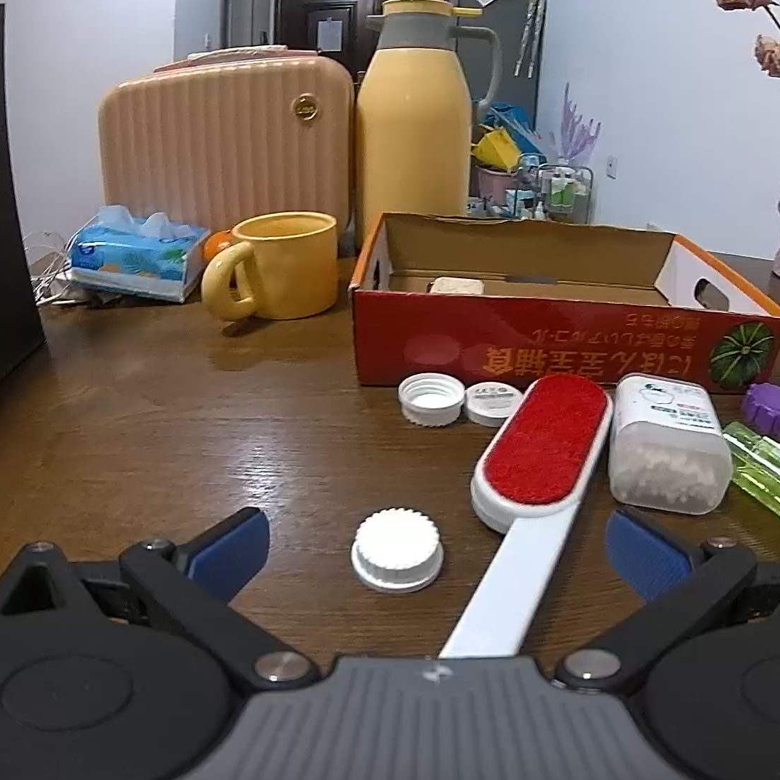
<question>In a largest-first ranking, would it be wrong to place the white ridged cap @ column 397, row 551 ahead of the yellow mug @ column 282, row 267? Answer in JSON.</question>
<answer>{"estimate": "yes"}</answer>
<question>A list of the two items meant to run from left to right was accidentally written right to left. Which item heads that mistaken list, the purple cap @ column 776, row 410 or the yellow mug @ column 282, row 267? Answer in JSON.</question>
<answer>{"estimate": "the purple cap"}</answer>
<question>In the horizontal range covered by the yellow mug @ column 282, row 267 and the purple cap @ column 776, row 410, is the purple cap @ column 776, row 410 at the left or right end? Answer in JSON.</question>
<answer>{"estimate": "right"}</answer>
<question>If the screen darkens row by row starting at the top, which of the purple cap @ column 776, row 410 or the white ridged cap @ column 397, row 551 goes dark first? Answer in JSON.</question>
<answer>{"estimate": "the purple cap"}</answer>
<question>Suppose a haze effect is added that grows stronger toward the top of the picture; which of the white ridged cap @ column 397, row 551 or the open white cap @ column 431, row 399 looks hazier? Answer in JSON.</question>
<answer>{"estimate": "the open white cap"}</answer>
